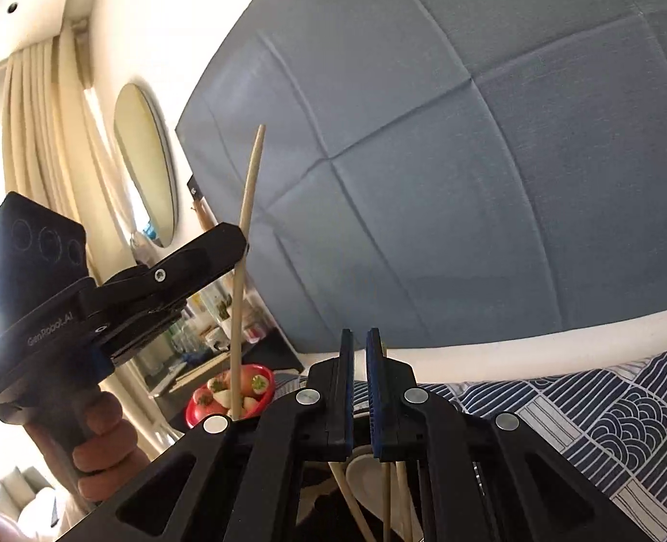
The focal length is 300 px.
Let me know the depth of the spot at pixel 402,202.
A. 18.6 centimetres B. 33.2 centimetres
B
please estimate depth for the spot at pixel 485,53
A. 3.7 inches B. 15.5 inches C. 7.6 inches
C
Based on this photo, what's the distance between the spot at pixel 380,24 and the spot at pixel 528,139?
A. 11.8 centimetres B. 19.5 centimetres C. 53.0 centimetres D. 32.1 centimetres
B
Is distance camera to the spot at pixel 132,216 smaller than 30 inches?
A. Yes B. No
B
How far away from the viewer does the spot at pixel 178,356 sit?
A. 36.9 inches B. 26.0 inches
A
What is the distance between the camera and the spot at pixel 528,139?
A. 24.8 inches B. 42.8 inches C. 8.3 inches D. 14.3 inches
C
